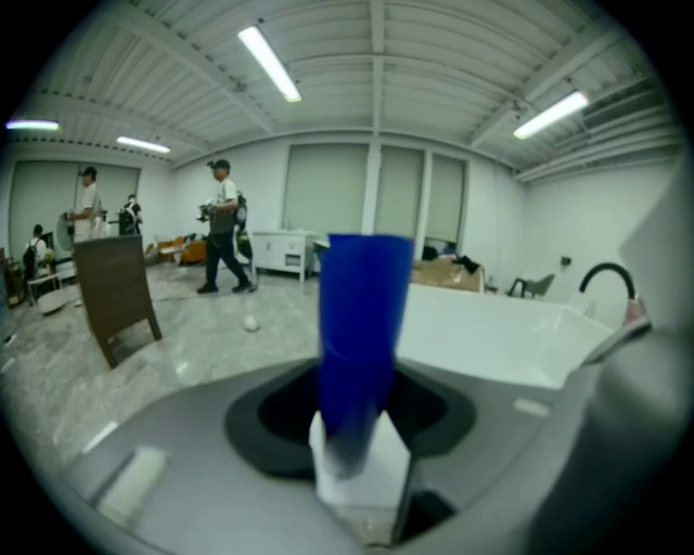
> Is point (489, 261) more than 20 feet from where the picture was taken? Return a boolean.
false
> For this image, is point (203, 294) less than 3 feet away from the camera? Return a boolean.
false
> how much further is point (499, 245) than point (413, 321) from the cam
About 6.1 feet further away.
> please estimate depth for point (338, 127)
Its depth is about 7.2 feet.
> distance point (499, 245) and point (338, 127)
Straight line: 12.0 feet.
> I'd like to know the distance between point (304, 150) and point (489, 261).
13.6 feet or so.
